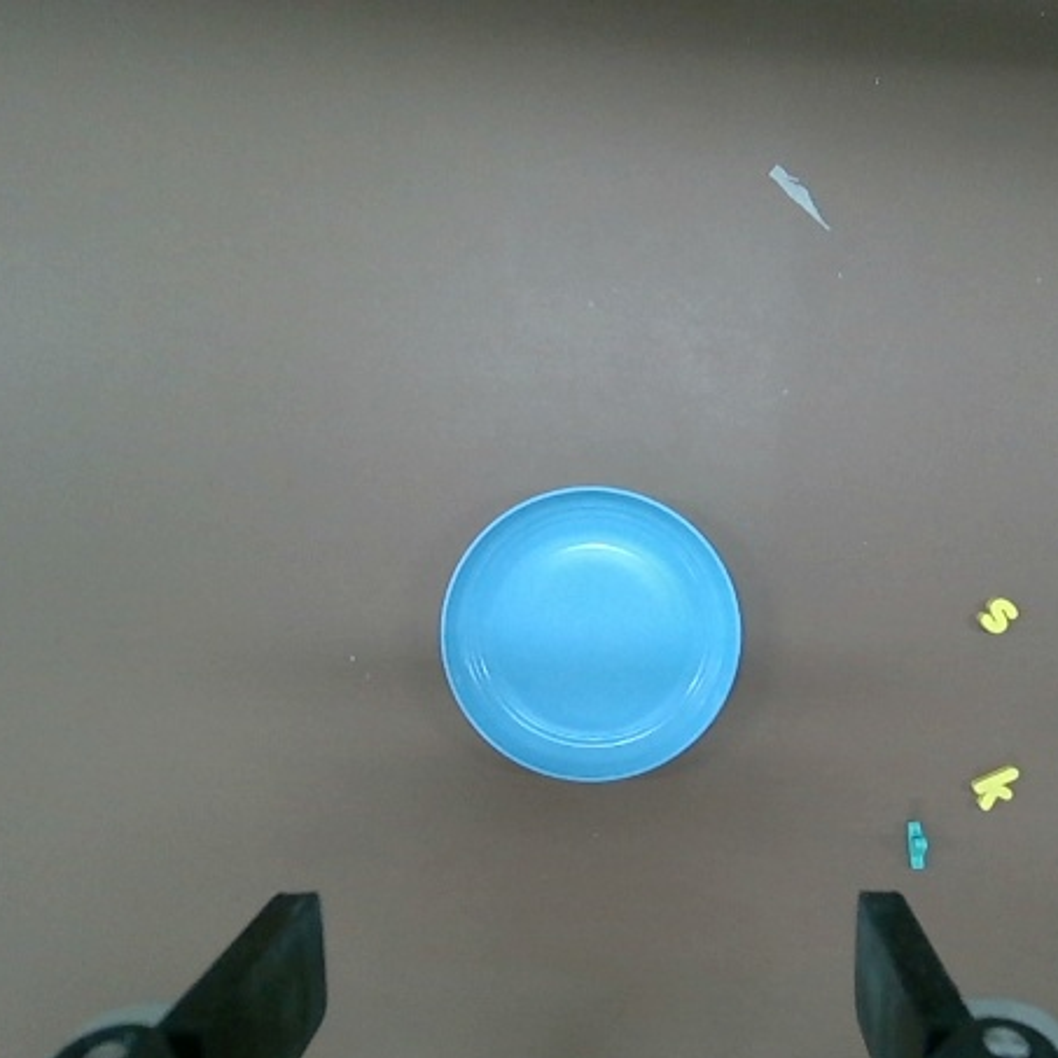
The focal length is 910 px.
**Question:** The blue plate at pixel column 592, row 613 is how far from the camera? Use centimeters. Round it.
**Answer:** roughly 61 centimeters

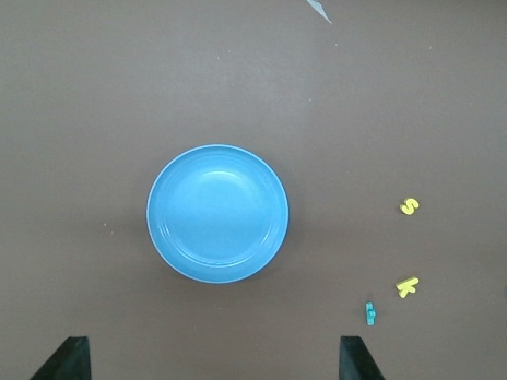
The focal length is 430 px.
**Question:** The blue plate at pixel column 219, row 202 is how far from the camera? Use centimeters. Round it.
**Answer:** roughly 61 centimeters

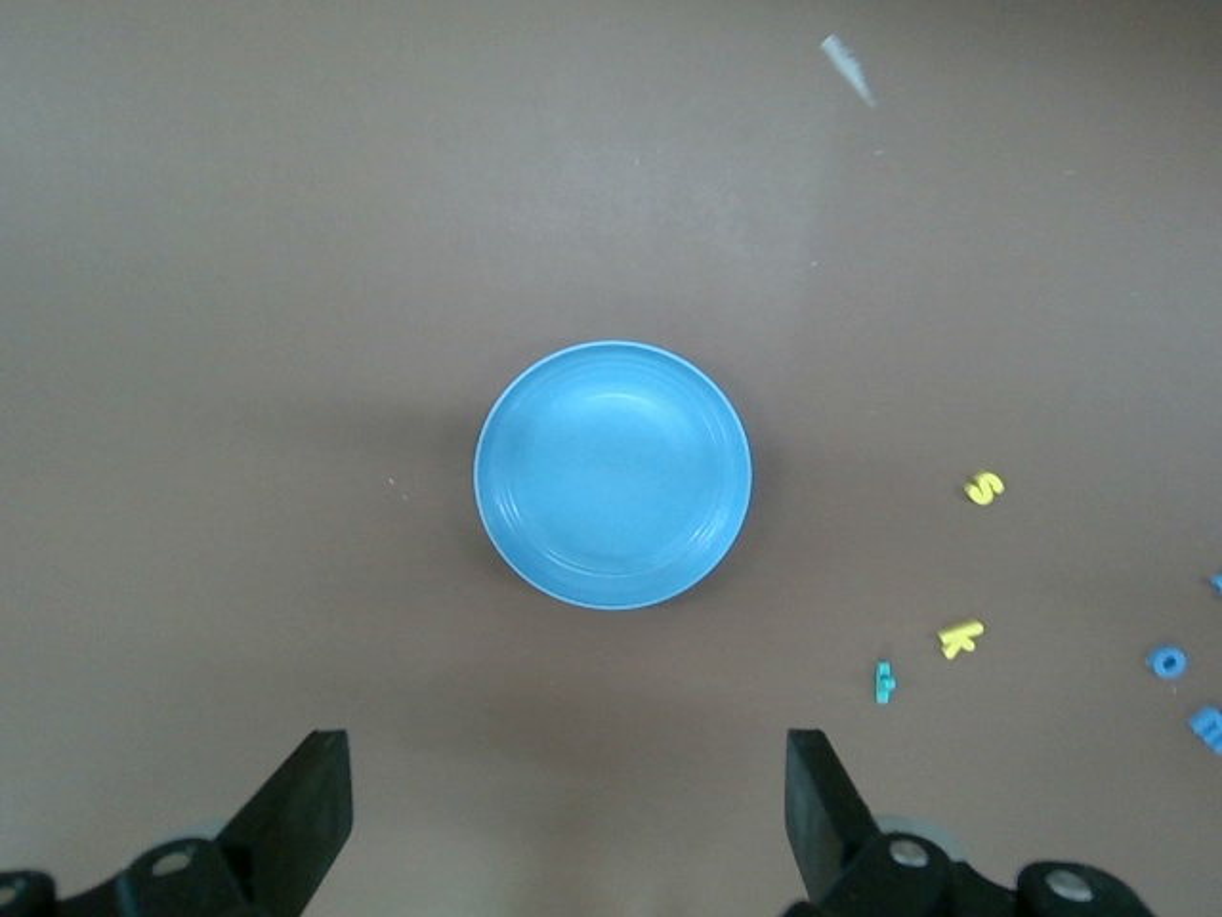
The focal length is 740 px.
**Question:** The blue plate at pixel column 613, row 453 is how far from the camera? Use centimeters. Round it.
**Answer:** roughly 54 centimeters

